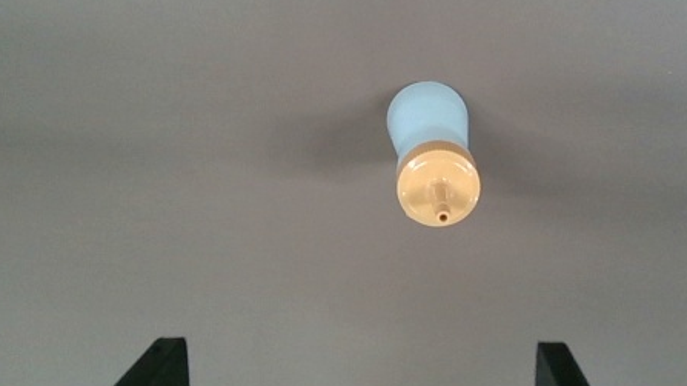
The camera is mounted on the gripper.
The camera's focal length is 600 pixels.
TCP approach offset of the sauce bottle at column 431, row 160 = 21.3 cm.
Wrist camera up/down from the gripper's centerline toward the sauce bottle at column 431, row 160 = Up.
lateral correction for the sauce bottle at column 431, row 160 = Right.
